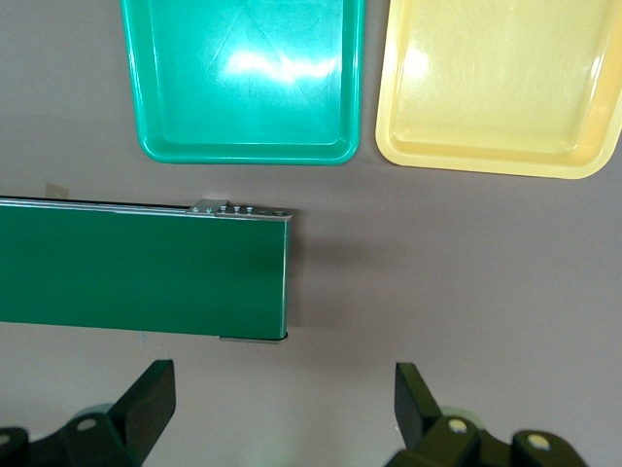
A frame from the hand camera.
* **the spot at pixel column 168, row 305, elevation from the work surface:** 7 cm
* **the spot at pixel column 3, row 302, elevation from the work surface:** 7 cm
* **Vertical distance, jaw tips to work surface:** 32 cm
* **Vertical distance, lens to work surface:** 46 cm
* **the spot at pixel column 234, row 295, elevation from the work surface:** 7 cm
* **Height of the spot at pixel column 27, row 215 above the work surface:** 7 cm
